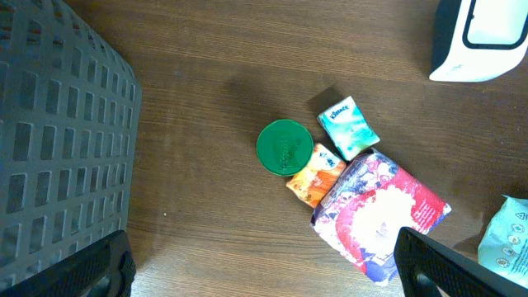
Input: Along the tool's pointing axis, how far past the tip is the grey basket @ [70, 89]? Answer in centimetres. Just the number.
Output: 16.6
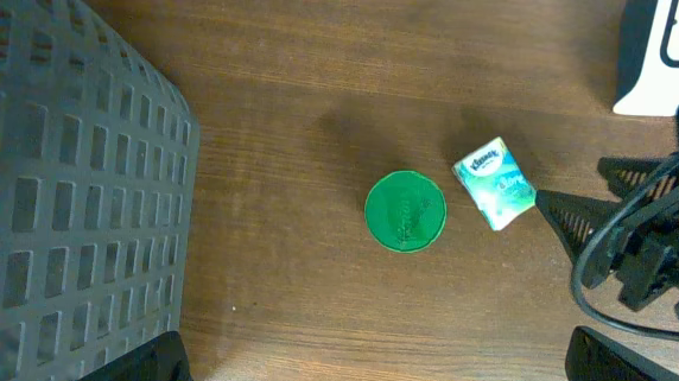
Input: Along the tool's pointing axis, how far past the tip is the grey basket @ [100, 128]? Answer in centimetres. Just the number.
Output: 16.9
